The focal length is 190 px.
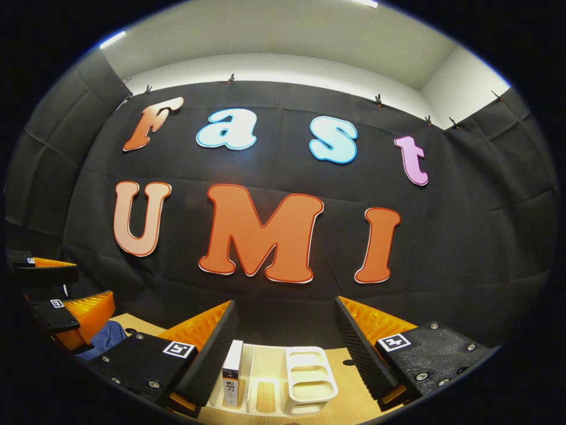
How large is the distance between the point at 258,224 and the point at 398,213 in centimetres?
47.6

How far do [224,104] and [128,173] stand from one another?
0.53 m

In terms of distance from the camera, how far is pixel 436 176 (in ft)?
2.06

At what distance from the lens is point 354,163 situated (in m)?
0.60

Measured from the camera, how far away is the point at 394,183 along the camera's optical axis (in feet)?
1.97

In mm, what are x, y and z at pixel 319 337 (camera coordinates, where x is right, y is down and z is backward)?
(137, 506, -530)

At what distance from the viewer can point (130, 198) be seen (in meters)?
0.53

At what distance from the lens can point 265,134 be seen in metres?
0.63

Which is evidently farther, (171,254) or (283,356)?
(171,254)

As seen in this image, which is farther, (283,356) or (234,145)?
(234,145)

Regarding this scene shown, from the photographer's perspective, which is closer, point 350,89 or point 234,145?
point 234,145

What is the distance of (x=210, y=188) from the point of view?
0.56 meters

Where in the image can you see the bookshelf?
[312,378]

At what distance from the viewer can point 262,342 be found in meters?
0.53

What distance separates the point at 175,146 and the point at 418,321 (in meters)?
1.28

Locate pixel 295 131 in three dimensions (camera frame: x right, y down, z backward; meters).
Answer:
(0.046, -0.333, -0.632)

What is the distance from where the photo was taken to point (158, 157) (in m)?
0.58

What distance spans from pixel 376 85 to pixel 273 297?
53.95 inches
